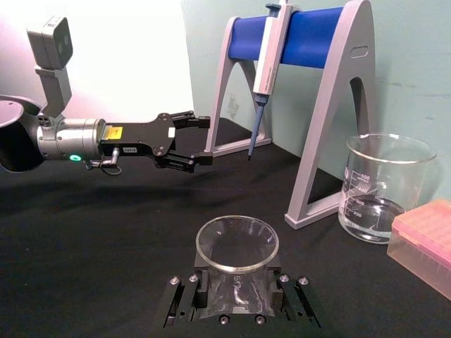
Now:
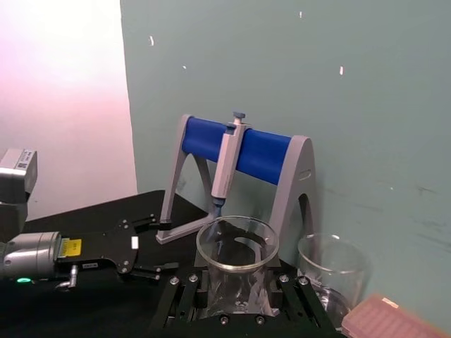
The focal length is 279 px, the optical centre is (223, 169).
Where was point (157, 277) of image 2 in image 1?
[190, 162]
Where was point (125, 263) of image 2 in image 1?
[161, 148]
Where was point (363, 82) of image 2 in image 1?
out of view
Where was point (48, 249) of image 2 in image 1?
[91, 130]
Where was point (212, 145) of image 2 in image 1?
[257, 42]
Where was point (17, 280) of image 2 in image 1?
[70, 157]
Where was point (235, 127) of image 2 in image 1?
[280, 7]
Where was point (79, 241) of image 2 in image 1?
[120, 128]
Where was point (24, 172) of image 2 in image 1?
[52, 31]
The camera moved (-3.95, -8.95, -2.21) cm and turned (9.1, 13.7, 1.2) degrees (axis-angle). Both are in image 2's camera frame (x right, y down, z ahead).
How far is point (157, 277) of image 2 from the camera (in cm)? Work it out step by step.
In image 1: (190, 162)
Lens distortion: small
With the camera's turn undone = (190, 162) rotated by (-9.1, -13.7, -1.2) degrees = (119, 209)
Parallax in y = 209 - 277 = -68 px
Pixels from centre = 209 - 169 = 40 px
Depth = (focal length * move down - pixels from centre * move ahead) / parallax = (279 * (-8.95) - 40 * (-2.21)) / (-68) = (-2497.05 - (-88.4)) / (-68) = -2408.65 / (-68) = 35.4 cm
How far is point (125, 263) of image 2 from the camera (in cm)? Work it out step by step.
In image 1: (161, 148)
Lens distortion: small
With the camera's turn undone = (161, 148) rotated by (-9.1, -13.7, -1.2) degrees = (85, 195)
Parallax in y = 195 - 263 = -68 px
Pixels from centre = 195 - 169 = 26 px
Depth = (focal length * move down - pixels from centre * move ahead) / parallax = (279 * (-8.95) - 26 * (-2.21)) / (-68) = (-2497.05 - (-57.46)) / (-68) = -2439.59 / (-68) = 35.9 cm
